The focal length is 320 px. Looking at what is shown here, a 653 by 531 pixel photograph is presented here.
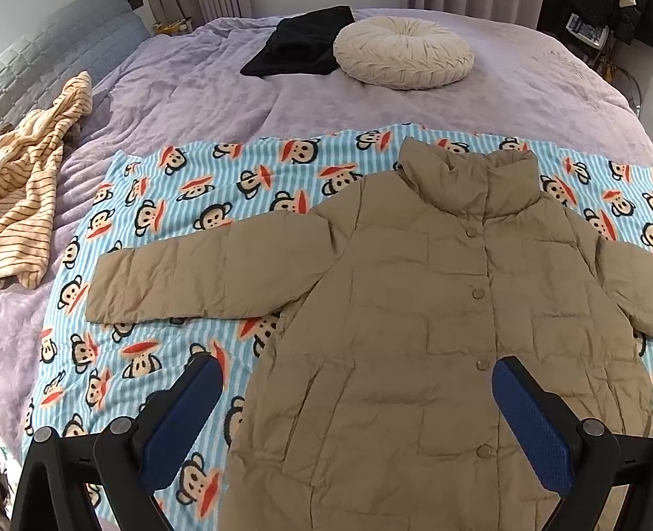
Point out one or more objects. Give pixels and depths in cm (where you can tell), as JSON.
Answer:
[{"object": "tan puffer jacket", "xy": [405, 325], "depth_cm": 39.1}, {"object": "striped yellow garment", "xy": [18, 200]}, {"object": "round cream cushion", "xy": [403, 52], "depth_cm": 62.2}, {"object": "black garment", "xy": [300, 43], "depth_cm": 78.8}, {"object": "grey headboard", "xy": [12, 64]}, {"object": "purple cover", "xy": [509, 106], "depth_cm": 62.3}]

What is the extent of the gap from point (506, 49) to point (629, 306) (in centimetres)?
94.7

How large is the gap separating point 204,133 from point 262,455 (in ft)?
2.30

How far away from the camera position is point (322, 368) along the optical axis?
37.7 cm

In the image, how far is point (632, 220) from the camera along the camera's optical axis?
0.41 metres

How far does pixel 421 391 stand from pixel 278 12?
2047 millimetres

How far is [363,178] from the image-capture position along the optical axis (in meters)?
0.50

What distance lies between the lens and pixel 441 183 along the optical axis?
0.46 metres

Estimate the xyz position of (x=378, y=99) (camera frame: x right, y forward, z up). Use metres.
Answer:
(0.114, 0.675, 0.384)

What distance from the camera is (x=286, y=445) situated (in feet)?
1.08

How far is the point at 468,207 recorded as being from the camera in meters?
0.45

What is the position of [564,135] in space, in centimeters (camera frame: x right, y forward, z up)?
(55.1, 56.3, 30.9)

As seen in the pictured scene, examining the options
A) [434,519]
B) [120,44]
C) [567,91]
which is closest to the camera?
[434,519]

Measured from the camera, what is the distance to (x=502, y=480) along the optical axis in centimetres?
26.3

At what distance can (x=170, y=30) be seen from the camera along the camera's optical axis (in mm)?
1403

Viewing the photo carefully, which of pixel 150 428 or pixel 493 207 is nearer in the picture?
pixel 150 428

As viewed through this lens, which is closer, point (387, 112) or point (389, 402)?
point (389, 402)

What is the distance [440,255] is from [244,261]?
11.15 inches
